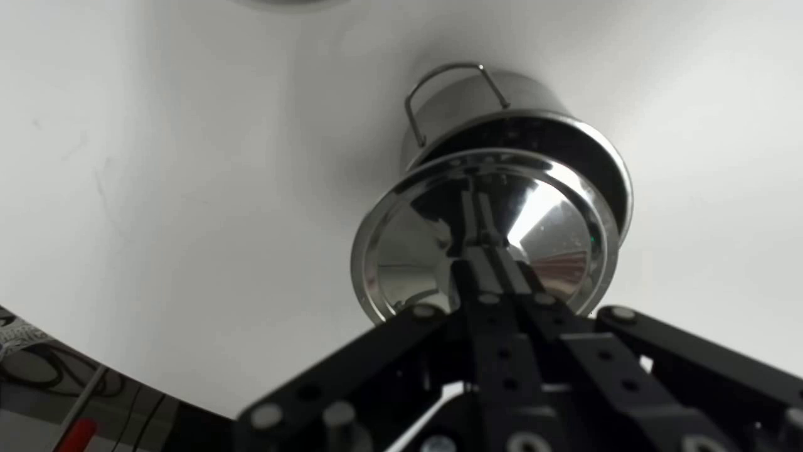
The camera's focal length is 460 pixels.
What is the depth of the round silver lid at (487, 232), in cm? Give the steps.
Actual span ≈ 10.2 cm
Opposite edges: (355, 239), (616, 227)
Apparent span = √((616 − 355)² + (239 − 227)²) = 261 px
Distance from the camera = focal length × actual span / apparent span = 460 × 10.2 / 261 = 18.0 cm
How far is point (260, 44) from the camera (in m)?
0.224
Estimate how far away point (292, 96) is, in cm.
23.7
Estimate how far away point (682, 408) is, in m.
0.080
